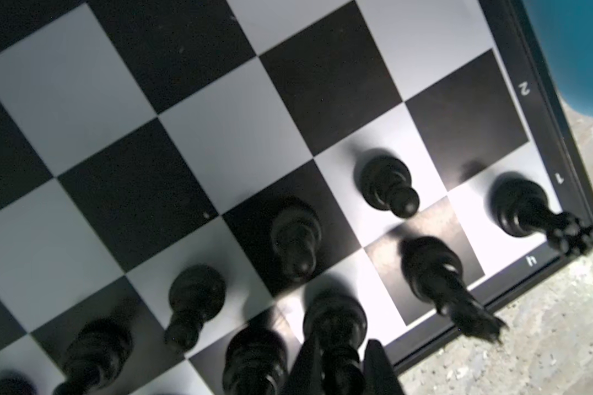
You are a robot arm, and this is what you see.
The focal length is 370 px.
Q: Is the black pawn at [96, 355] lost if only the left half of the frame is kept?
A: no
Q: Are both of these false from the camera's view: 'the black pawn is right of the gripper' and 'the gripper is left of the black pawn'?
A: yes
